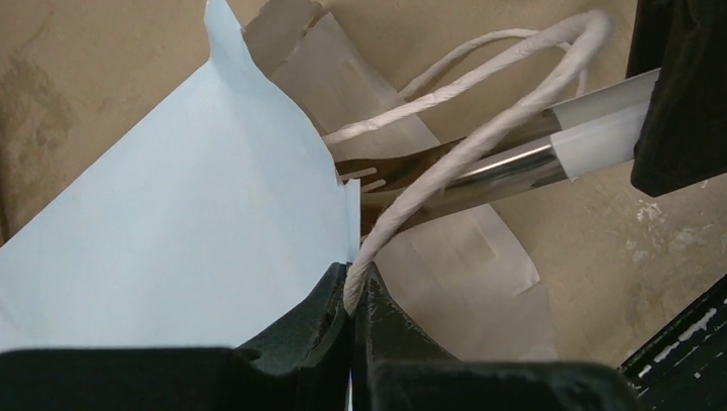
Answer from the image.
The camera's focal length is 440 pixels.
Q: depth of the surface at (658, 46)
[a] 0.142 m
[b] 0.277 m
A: a
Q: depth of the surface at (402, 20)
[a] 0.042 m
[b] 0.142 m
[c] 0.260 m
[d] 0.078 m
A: c
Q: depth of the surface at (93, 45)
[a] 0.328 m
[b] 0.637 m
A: a
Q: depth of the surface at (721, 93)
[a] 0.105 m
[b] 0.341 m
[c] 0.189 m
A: a
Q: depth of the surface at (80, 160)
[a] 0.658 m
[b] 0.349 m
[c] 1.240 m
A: b
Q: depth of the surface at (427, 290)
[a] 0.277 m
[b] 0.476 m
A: a
